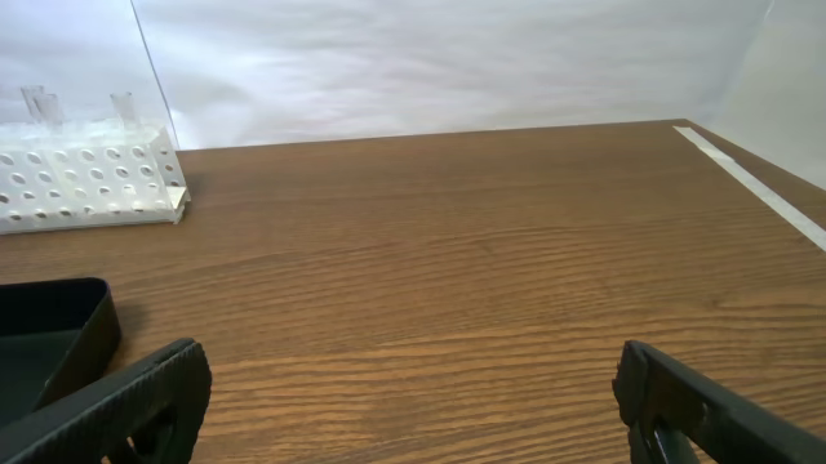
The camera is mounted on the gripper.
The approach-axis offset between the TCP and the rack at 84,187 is 26.3 cm.
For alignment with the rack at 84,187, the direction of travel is left.
